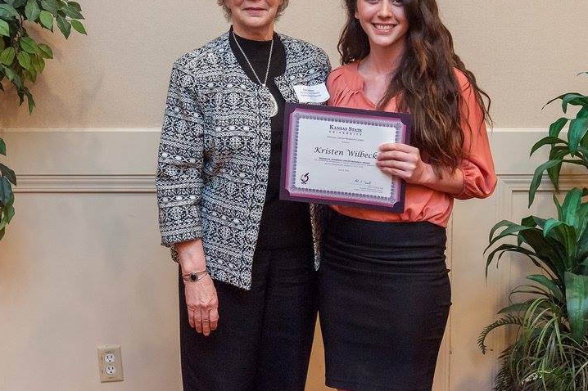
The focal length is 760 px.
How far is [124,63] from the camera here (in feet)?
8.46

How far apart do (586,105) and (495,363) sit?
98 centimetres

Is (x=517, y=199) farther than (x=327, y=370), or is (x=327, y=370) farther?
(x=517, y=199)

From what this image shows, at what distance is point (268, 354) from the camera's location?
1.96m

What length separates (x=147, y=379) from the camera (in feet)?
8.97

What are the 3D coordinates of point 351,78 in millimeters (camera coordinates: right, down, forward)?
(143, -289, 1882)

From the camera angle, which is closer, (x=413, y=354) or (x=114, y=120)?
(x=413, y=354)

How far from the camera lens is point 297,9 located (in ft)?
8.38

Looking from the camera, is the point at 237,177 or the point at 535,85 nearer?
the point at 237,177

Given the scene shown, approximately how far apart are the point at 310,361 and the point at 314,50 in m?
1.21

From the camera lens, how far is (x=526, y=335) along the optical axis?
2243 millimetres

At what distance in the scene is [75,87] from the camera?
2590 mm

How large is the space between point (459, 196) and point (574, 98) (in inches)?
23.9

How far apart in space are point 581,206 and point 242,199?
1088 millimetres

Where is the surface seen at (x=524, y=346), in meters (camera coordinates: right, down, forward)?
(0.68, 0.45, 2.28)

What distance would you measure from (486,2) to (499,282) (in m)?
0.96

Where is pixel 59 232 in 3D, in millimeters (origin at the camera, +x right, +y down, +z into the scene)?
(-810, 128, 2667)

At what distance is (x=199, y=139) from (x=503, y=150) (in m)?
1.20

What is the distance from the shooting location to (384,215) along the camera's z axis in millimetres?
1811

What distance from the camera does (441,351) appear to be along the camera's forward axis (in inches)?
106

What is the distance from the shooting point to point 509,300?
265 centimetres
